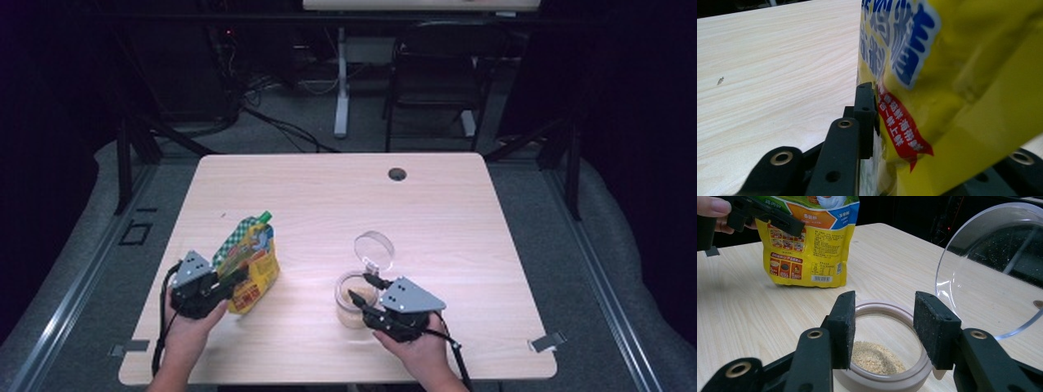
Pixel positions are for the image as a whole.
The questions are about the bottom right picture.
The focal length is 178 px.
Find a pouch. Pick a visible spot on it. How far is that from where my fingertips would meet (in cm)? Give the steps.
Where the fingertips would meet: pixel (883, 307), depth ~ 11.2 cm
Pouch: pixel (810, 245), depth ~ 26.5 cm
Forward = object depth - fingertip depth = 26.5 - 11.2 = 15.3 cm
Right of the fingertips ~ -9.7 cm
Down from the fingertips ~ -8.2 cm
Straight-line distance = sqrt(forward**2 + right**2 + down**2) = sqrt(15.3**2 + (-9.7)**2 + (-8.2)**2) = 19.9 cm
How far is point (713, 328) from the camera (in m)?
0.224
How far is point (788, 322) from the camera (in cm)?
24.7
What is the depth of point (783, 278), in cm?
29.1
